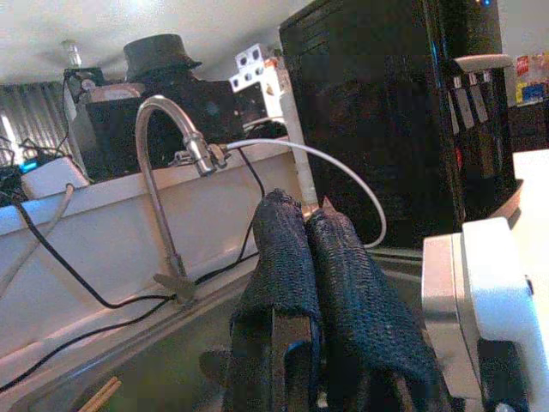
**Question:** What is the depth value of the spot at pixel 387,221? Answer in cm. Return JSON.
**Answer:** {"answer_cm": 60.3}

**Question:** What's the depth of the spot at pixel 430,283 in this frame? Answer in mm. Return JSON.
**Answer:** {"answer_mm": 123}

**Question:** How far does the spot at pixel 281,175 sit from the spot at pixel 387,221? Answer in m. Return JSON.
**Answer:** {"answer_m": 0.287}

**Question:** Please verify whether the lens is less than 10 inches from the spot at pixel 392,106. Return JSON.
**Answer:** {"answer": false}

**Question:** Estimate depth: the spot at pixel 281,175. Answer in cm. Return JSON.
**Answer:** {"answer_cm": 80.4}

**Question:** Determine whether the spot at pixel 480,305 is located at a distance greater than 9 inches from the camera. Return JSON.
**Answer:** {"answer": false}

